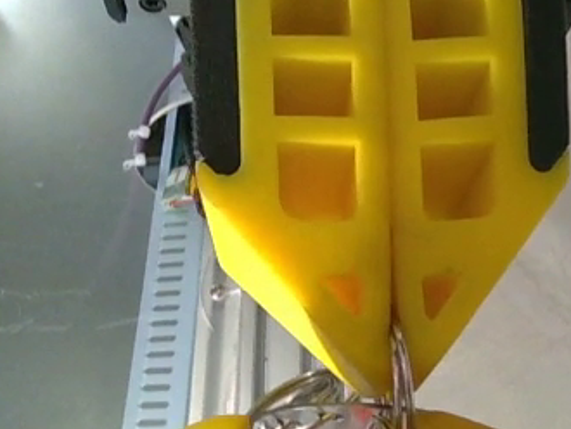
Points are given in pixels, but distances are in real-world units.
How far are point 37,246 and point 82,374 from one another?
112 millimetres

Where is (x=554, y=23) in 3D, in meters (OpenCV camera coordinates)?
(0.036, -0.026, 0.089)

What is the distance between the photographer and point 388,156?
8.9cm

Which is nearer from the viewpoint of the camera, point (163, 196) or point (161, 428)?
point (161, 428)

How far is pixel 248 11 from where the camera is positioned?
0.09 meters

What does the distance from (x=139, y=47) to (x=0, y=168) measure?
6.21 inches

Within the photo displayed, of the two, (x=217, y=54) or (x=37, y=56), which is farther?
(x=37, y=56)

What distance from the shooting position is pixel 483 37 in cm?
8.9

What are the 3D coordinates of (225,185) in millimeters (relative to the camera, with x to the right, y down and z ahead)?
(-8, -4, 87)

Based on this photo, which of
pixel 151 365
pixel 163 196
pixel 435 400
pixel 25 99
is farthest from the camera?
pixel 25 99

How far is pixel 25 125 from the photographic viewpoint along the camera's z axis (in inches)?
22.61

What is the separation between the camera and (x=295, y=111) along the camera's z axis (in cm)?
9.3

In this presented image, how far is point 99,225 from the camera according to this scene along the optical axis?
1.664 ft

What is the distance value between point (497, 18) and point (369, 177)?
0.03m

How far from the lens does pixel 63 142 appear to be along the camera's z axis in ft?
1.83

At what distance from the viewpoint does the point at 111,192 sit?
0.52 meters

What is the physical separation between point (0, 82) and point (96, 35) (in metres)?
0.09

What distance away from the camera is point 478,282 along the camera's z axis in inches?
3.48

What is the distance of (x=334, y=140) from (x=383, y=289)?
2.0 centimetres

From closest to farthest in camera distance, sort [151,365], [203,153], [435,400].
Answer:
[203,153] < [435,400] < [151,365]

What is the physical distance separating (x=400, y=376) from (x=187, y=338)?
1.224 feet

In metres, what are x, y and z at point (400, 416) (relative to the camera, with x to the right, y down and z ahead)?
(0.015, 0.026, 0.088)

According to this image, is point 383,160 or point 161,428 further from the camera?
point 161,428
